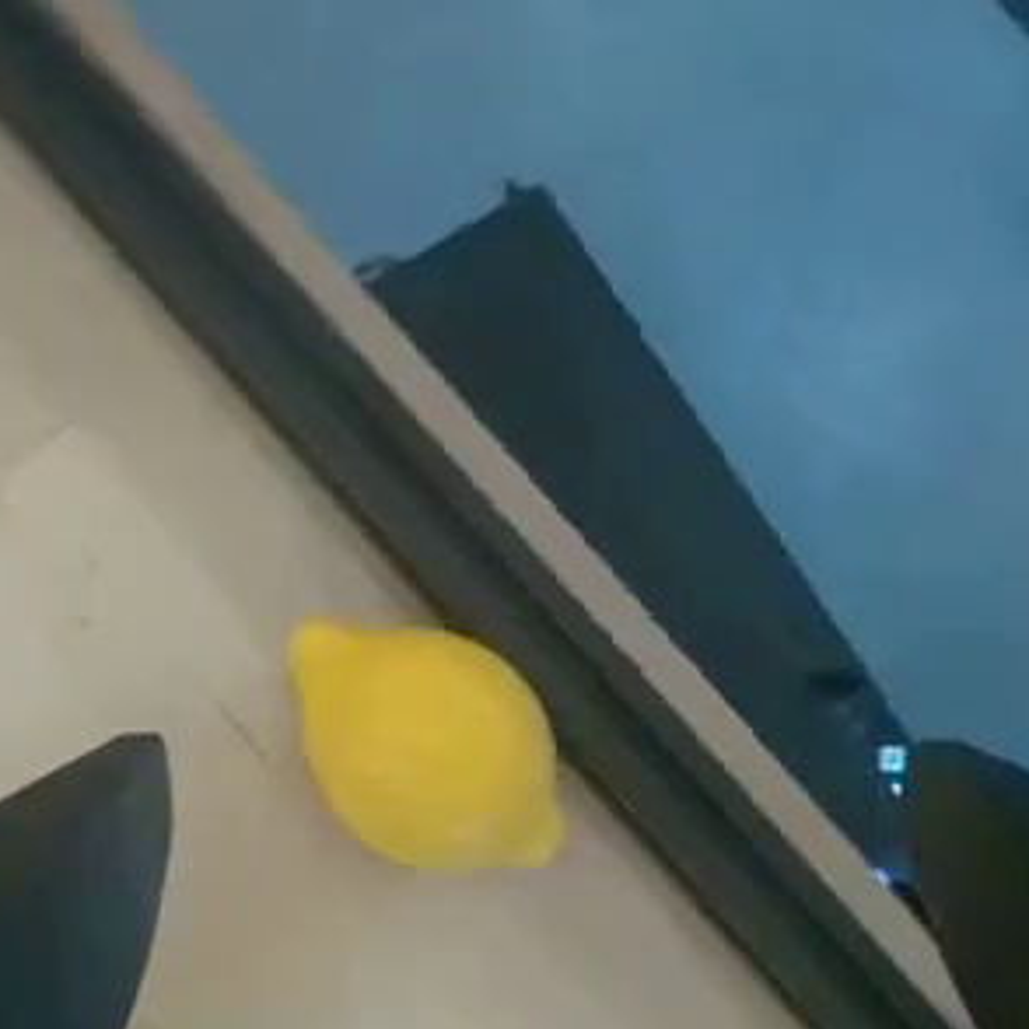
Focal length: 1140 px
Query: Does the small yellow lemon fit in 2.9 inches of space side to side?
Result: Yes.
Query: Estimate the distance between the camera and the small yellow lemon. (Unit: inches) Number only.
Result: 7.7
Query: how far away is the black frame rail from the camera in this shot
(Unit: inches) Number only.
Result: 8.6
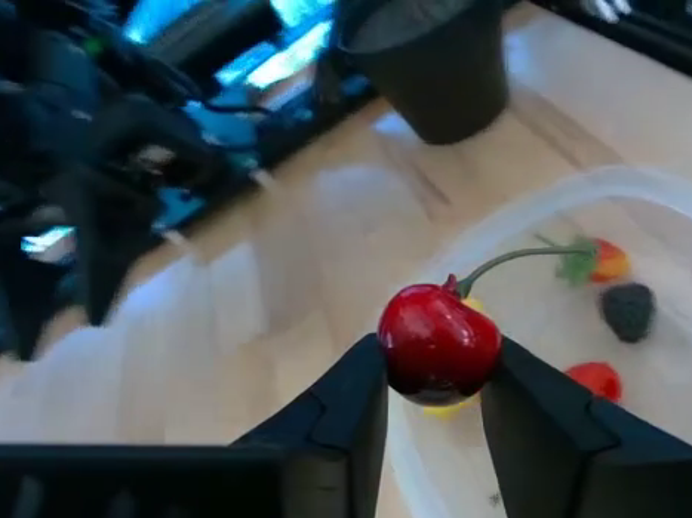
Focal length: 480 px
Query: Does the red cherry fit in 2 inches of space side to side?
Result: Yes.
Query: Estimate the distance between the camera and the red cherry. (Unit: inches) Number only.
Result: 3.5
